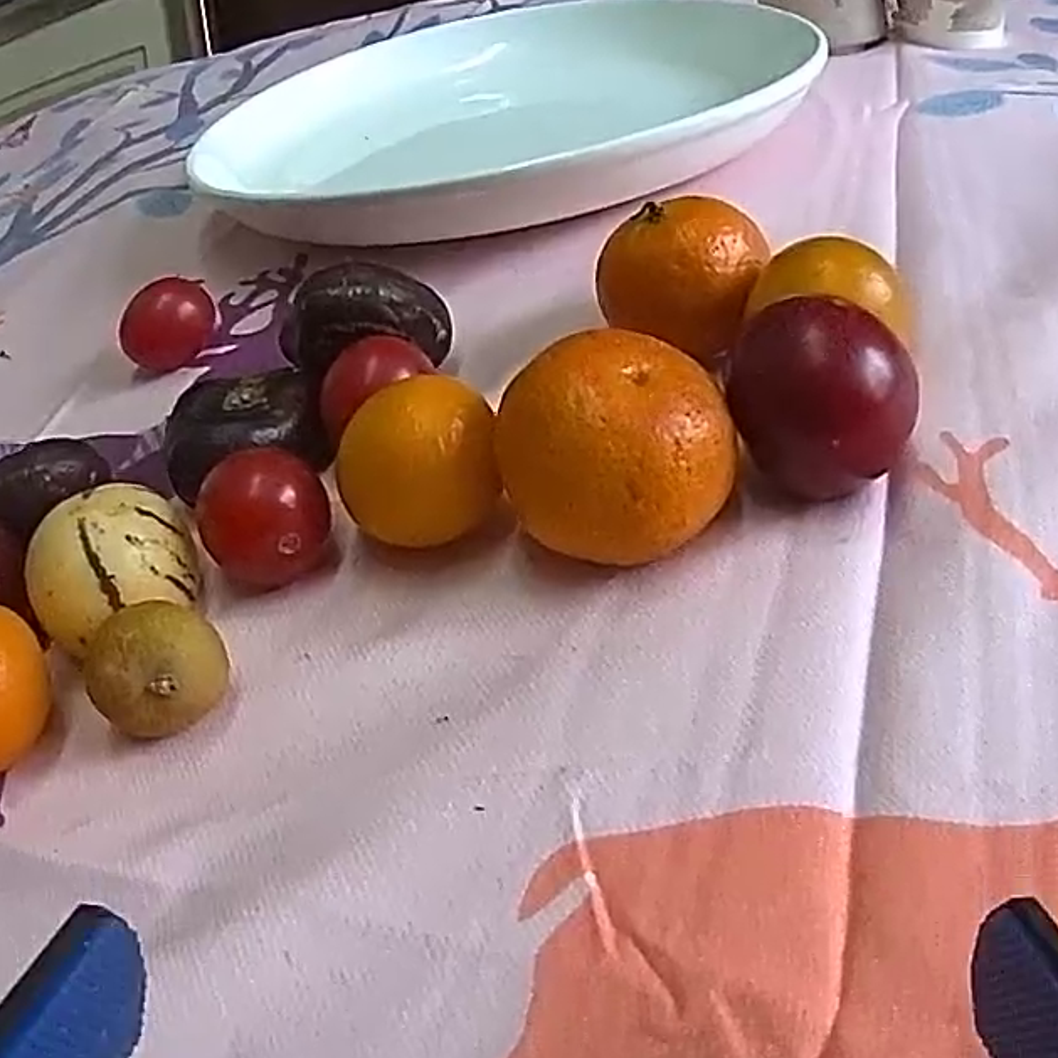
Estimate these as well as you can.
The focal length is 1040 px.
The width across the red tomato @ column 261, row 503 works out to 3 cm.
